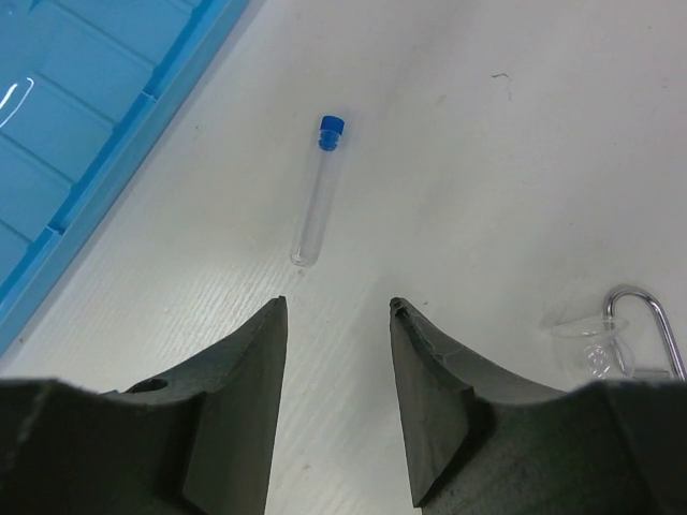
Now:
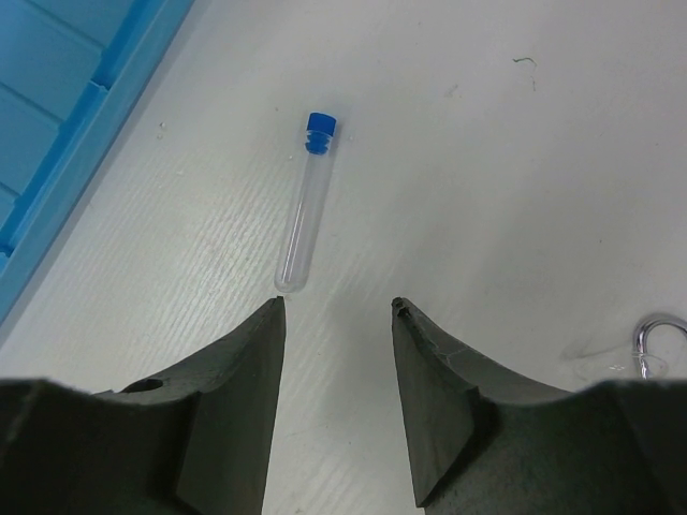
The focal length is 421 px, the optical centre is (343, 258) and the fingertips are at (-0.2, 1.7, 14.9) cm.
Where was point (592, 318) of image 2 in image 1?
[566, 289]
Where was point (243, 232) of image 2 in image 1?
[263, 216]
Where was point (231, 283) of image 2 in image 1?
[252, 260]
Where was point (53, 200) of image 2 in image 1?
[104, 185]
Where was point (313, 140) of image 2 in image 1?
[325, 137]
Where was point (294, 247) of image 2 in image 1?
[308, 228]
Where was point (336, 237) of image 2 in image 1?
[343, 221]
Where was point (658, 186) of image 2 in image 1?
[617, 177]
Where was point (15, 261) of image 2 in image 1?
[66, 239]
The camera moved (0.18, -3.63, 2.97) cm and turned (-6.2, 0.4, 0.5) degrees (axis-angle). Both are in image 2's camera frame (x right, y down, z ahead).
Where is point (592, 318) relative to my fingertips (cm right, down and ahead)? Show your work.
In image 1: (566, 289)
Lens distortion: small
Corrected for the turn = (566, 289) rotated by (6.2, -0.4, -0.5) degrees = (562, 241)
Shift in y = 241 - 318 = -77 px
Pixels from centre = 241 - 258 = -17 px
Depth = (focal length * move down - pixels from centre * move ahead) / shift = (421 * (-3.63) - (-17) * 2.97) / (-77) = (-1528.23 - (-50.49)) / (-77) = -1477.74 / (-77) = 19.2 cm
Right of the camera = (x - centre x) * depth / focal length = (592 - 343) * 19.2 / 421 = 11.4 cm
Down from the camera = (y - centre y) * depth / focal length = (318 - 258) * 19.2 / 421 = 2.7 cm
Offset = (right, down, depth) - fingertips = (11.4, 2.7, 19.2) - (-0.2, 1.7, 14.9) = (11.6, 1.0, 4.3) cm
If I closed now, would that point be between the fingertips? no
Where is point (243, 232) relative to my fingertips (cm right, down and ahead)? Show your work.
In image 1: (263, 216)
Lens distortion: small
Corrected for the turn = (263, 216) rotated by (6.2, -0.4, -0.5) degrees = (258, 170)
Shift in y = 170 - 232 = -62 px
Pixels from centre = 170 - 258 = -88 px
Depth = (focal length * move down - pixels from centre * move ahead) / shift = (421 * (-3.63) - (-88) * 2.97) / (-62) = (-1528.23 - (-261.36)) / (-62) = -1266.87 / (-62) = 20.4 cm
Right of the camera = (x - centre x) * depth / focal length = (243 - 343) * 20.4 / 421 = -4.8 cm
Down from the camera = (y - centre y) * depth / focal length = (232 - 258) * 20.4 / 421 = -1.3 cm
Offset = (right, down, depth) - fingertips = (-4.8, -1.3, 20.4) - (-0.2, 1.7, 14.9) = (-4.6, -3.0, 5.5) cm
If I closed now, would that point be between the fingertips? no
